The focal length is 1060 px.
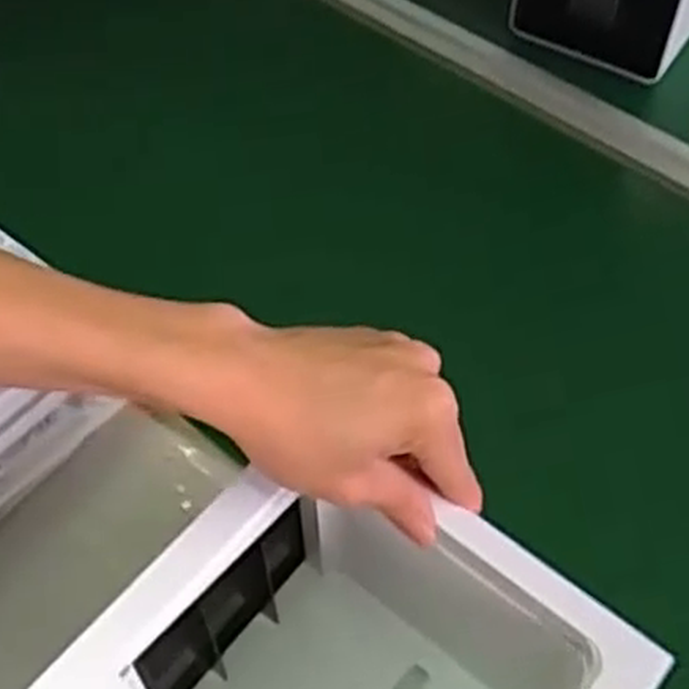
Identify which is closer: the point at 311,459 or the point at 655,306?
the point at 311,459

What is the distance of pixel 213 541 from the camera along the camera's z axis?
0.496 meters

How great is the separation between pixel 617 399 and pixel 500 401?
0.116 m

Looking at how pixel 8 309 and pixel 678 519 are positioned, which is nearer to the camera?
pixel 8 309

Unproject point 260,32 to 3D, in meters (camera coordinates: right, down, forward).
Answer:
(-0.083, -0.312, 1.035)

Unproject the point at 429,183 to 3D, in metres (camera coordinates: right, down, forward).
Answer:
(0.084, -0.161, 1.049)

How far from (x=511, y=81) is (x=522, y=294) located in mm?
213

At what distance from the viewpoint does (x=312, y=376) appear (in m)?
0.445

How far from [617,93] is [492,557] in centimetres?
56.5

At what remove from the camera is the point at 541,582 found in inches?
19.37

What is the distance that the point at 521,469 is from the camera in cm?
108.4

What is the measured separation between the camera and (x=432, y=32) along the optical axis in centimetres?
96.1

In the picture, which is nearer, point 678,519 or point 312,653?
point 312,653

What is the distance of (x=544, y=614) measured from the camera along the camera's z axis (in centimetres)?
48.4

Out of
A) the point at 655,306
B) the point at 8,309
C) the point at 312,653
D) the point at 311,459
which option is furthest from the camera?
the point at 655,306

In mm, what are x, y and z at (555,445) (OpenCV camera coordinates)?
(208, 98, 1067)

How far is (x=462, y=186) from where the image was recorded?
1034mm

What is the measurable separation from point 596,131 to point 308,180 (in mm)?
307

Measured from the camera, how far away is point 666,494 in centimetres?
104.0

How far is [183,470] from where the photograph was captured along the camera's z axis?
2.247 ft

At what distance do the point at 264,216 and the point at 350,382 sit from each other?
695mm

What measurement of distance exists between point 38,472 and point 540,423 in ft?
1.850

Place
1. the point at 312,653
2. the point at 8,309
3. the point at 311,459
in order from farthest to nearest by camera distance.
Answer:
the point at 312,653 > the point at 311,459 > the point at 8,309
